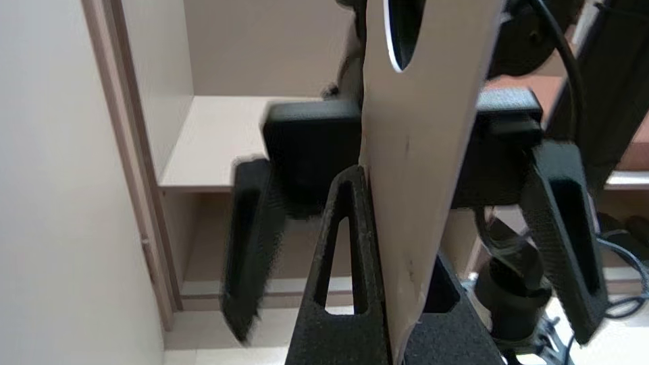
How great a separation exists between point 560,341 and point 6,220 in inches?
23.50

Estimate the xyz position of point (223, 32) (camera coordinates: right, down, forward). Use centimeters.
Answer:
(-27.9, -41.3, 122.4)

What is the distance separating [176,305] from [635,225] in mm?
1337

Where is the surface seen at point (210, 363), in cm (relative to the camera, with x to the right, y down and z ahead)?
(-26.4, 41.8, 100.0)

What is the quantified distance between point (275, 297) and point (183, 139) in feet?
1.504

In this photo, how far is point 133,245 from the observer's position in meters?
0.819

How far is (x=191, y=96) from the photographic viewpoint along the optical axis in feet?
4.101

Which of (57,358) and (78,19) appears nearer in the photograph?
(57,358)

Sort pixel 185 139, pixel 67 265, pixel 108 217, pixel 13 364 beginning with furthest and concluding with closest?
pixel 185 139 → pixel 108 217 → pixel 67 265 → pixel 13 364

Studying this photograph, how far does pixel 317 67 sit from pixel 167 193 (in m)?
0.598

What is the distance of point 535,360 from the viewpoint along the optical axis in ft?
1.611

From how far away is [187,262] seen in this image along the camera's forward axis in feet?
3.657

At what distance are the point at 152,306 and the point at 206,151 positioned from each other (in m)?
0.365

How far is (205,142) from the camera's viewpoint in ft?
3.494

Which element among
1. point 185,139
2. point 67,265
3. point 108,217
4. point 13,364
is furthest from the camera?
point 185,139

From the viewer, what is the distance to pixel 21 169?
442mm

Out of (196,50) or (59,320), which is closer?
(59,320)

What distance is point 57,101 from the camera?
1.789 feet

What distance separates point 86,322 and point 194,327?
53.6cm

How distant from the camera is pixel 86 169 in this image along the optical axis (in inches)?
24.45

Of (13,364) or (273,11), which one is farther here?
(273,11)

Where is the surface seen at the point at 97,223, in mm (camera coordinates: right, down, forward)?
(-333, 60, 643)

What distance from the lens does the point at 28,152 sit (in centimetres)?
45.8
